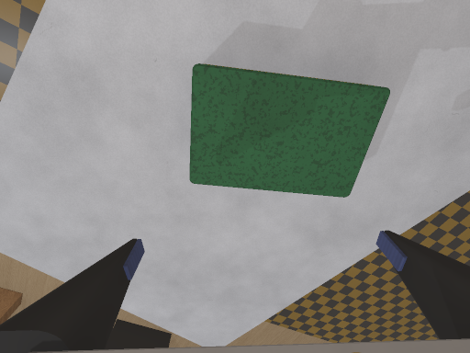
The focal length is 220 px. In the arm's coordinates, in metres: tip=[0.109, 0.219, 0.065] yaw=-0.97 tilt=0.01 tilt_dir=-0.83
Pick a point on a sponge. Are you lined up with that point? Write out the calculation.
Sponge: at (280, 130)
Going straight down, the gripper lands at: (249, 178)
Gap right in the image ≈ 0.015 m
Gap up in the image ≈ 0.041 m
Image right, in the arm's axes = (cos(yaw), sin(yaw)) = (cos(-0.97), sin(-0.97)) = (0.565, -0.825)
Image up, in the arm's axes = (-sin(yaw), cos(yaw)) = (0.825, 0.565)
Move = gap right × image right + gap up × image up = 0.015 × (0.565, -0.825) + 0.041 × (0.825, 0.565) = (0.042, 0.011) m
Target = tip + move = (0.109, 0.219) + (0.042, 0.011) = (0.151, 0.230) m
Distance to move = √(0.042² + 0.011²) = 0.043 m
Lined up (within 0.02 m)? 0.043 ≥ 0.02, so no
